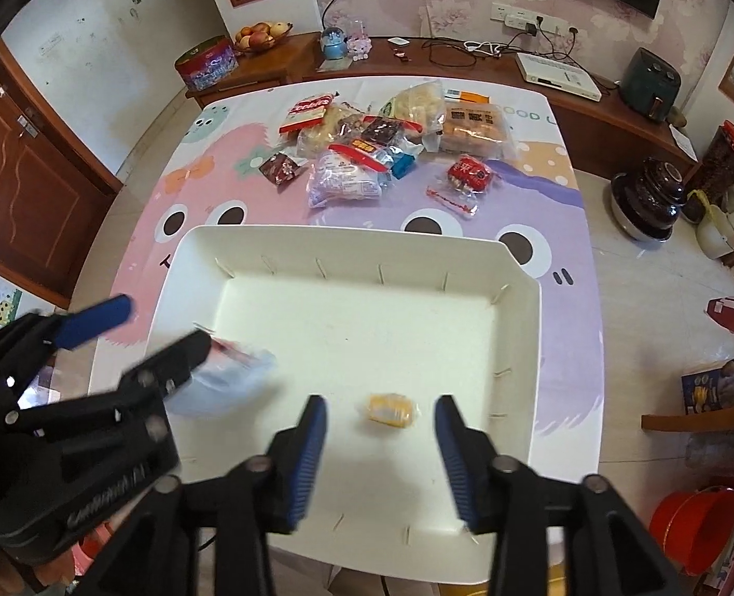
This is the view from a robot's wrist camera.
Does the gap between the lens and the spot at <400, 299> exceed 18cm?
yes
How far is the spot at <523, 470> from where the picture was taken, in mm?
Maybe 67mm.
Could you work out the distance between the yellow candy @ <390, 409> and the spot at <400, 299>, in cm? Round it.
About 11cm.
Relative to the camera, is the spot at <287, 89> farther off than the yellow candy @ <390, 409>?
yes
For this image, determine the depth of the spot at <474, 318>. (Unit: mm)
Close to 287mm.
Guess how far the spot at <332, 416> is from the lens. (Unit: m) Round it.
About 0.27m.
